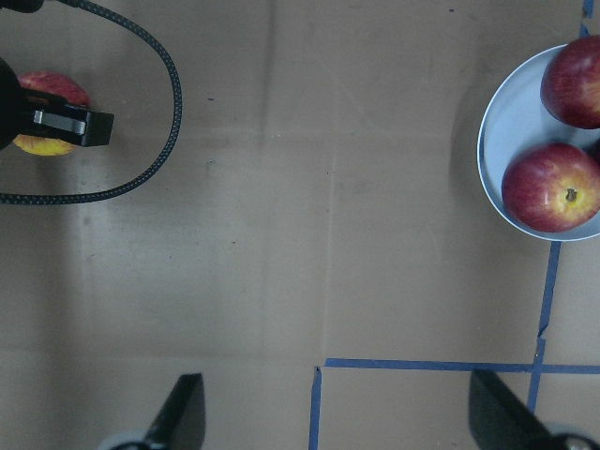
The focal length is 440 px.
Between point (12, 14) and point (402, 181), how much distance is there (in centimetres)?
40.5

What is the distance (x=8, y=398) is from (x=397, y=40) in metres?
0.56

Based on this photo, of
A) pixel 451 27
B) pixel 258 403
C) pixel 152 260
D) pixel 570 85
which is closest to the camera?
pixel 570 85

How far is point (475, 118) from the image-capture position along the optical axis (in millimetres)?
425

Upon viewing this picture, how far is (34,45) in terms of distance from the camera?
0.41 m

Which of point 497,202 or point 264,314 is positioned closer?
point 497,202

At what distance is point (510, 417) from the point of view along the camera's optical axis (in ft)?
0.38

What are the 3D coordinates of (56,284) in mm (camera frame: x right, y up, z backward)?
(-255, -61, -454)

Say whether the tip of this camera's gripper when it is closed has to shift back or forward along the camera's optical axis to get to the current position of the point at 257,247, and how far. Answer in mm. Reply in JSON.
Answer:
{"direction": "forward", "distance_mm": 287}

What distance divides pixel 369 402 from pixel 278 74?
360mm

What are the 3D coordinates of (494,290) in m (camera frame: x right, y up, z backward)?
(0.204, -0.067, -0.459)

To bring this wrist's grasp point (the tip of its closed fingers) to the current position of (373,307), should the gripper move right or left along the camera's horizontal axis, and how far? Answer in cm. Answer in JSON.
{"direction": "right", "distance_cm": 6.4}

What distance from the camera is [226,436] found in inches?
19.16

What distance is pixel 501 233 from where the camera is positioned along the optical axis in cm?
44.7

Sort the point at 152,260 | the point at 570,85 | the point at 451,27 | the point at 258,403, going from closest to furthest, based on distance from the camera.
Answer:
the point at 570,85 < the point at 451,27 < the point at 152,260 < the point at 258,403

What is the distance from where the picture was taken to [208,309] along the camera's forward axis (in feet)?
1.51

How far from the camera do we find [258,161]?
16.99 inches

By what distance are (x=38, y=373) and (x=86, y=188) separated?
21.3 cm

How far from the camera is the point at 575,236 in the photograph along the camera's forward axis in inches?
16.80

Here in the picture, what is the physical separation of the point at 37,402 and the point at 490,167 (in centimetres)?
54.2

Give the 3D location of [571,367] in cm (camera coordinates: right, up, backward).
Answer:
(29.7, -15.4, -47.6)

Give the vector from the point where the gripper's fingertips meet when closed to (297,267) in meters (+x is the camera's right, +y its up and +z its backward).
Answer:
(-0.016, 0.015, -0.292)

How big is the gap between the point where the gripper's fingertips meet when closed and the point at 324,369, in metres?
0.33

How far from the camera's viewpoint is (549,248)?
1.480 ft

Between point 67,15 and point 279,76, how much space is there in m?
0.21

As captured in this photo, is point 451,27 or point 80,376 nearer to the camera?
point 451,27

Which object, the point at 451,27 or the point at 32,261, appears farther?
the point at 32,261
